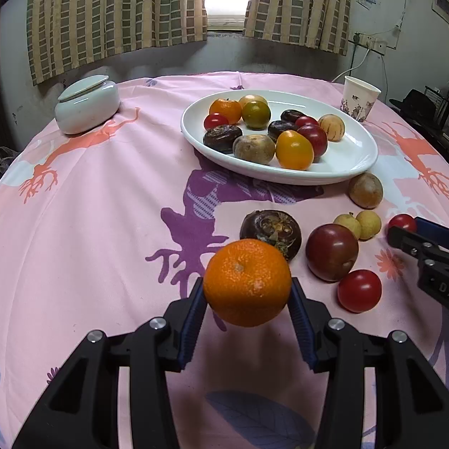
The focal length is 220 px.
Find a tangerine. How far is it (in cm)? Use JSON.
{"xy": [247, 282], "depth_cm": 9.5}
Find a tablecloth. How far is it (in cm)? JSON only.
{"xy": [104, 232], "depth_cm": 16.3}
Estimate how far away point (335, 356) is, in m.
0.061
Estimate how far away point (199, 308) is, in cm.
9.4
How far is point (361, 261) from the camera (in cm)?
16.6
